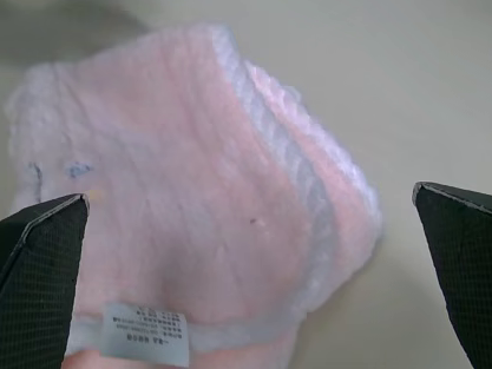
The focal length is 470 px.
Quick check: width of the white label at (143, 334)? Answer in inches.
The white label at (143, 334): about 0.7 in.
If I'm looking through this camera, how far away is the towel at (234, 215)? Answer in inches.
Depth: 8.1 in.
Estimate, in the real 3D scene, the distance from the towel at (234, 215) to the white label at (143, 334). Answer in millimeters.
Estimated: 67 mm.
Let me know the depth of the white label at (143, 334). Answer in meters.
Somewhere near 0.162 m.
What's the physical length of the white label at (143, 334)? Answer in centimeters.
close to 3.0 cm
